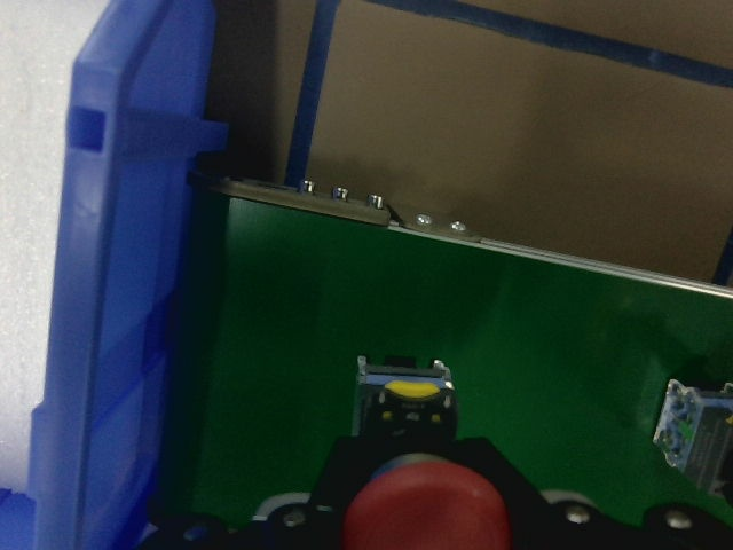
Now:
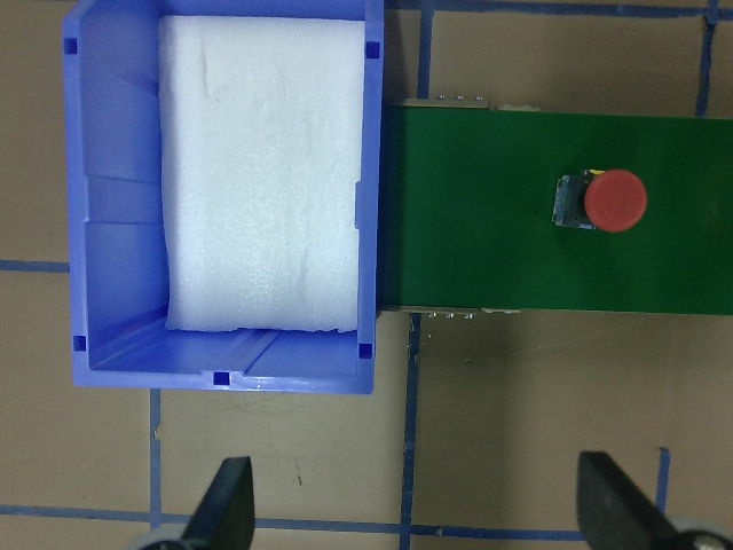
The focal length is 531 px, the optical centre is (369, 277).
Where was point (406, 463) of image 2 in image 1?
out of view
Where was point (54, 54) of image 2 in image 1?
out of view
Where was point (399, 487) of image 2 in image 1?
out of view
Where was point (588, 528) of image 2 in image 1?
on the gripper
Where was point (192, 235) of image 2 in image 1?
out of view
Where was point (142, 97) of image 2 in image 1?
out of view
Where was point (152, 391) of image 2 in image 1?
out of view
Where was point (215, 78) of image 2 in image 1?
out of view
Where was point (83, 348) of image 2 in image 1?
out of view
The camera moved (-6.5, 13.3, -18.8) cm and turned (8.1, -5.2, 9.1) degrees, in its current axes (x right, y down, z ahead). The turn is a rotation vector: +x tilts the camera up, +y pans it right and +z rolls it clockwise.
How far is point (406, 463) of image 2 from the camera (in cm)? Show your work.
In image 1: out of view, so can't triangulate
Depth ≈ 50.3 cm
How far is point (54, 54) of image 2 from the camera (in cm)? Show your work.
In image 1: out of view, so can't triangulate
Depth ≈ 47.0 cm
